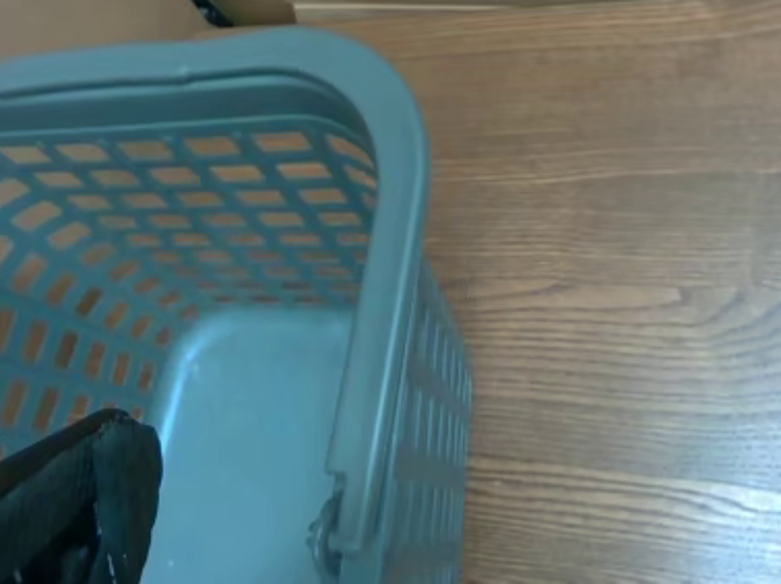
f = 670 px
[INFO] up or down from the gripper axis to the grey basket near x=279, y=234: down
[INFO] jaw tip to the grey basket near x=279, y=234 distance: 0.298 m
